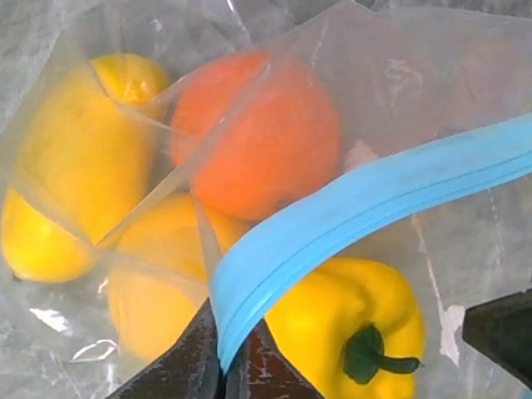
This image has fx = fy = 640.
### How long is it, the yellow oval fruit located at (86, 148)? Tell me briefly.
119 mm or so.

